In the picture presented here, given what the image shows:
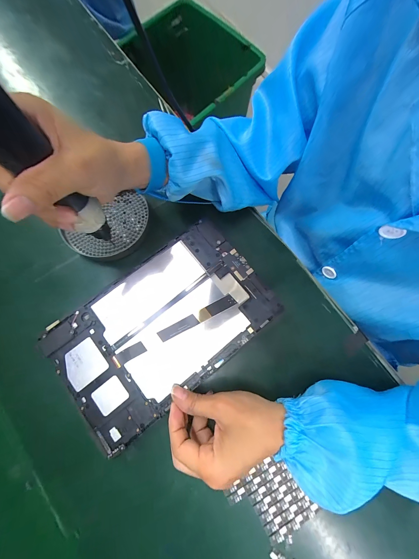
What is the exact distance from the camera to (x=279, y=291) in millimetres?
290

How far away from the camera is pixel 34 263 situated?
286mm

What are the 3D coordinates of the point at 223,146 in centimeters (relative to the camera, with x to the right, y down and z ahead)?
(1.5, -13.8, 23.4)

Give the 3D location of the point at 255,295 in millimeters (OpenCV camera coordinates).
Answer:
(53, 18, 264)

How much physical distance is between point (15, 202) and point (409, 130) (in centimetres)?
27.9

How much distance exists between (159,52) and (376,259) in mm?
700

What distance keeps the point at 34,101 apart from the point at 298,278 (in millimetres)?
297

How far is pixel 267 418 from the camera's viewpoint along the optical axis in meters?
0.200

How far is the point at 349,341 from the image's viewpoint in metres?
0.275

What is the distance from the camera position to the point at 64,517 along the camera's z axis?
227mm

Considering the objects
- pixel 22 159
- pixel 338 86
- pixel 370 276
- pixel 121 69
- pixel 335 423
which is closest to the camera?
pixel 22 159

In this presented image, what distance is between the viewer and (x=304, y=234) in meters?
0.339

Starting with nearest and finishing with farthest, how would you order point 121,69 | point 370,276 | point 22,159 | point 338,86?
point 22,159 → point 338,86 → point 370,276 → point 121,69

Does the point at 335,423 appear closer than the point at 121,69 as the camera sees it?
Yes

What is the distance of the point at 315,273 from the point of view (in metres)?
0.333

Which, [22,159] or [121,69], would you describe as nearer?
[22,159]

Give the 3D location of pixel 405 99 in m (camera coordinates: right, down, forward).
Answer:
(0.152, -0.139, 0.175)

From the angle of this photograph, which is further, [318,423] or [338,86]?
[338,86]

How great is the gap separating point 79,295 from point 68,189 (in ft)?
0.550

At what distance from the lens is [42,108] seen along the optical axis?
0.508 feet

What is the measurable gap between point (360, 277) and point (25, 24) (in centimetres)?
60.5

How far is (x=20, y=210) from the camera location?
14.8cm

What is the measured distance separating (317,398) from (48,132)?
296 millimetres
